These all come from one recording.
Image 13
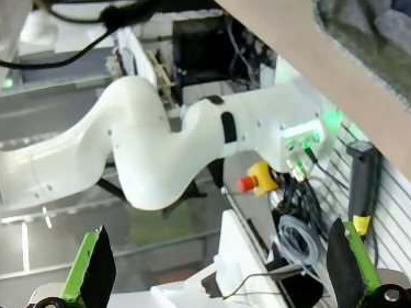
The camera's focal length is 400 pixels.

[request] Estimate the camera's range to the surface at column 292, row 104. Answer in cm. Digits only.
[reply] 73.8
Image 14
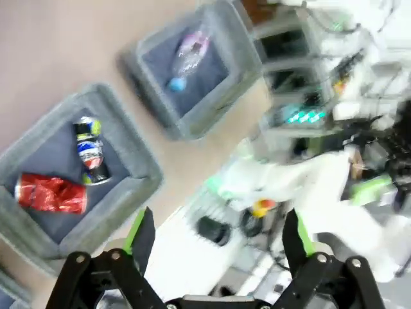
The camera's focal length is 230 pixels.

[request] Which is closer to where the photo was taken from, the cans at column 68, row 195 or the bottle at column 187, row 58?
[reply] cans
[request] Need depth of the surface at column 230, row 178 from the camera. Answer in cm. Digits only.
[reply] 78.5
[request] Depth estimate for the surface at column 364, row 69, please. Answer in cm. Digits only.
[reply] 194.0
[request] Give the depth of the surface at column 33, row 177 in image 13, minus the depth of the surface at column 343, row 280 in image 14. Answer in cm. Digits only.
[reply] 53.0
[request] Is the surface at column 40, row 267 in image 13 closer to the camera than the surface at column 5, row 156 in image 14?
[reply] no
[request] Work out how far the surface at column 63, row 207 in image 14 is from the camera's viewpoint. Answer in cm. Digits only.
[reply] 32.5
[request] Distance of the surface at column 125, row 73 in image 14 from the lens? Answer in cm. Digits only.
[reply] 41.5
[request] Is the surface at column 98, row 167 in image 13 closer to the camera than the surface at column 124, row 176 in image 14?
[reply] no
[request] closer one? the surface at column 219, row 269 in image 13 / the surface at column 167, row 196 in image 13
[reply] surface at column 167, row 196 in image 13
